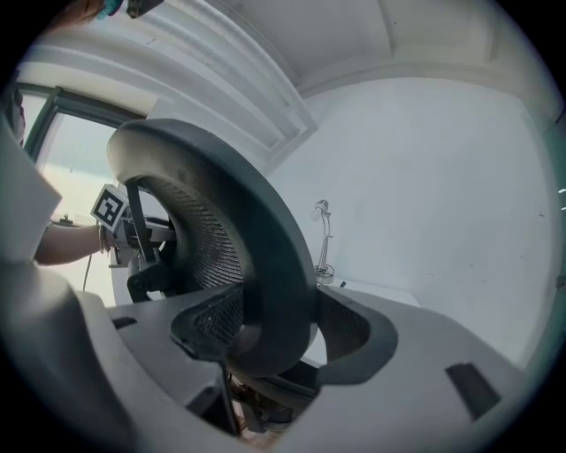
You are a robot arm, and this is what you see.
Of the two, pixel (x=302, y=267) and pixel (x=363, y=231), which one is farther back? -> pixel (x=363, y=231)
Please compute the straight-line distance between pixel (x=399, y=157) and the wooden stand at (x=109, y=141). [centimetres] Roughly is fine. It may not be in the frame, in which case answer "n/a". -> n/a
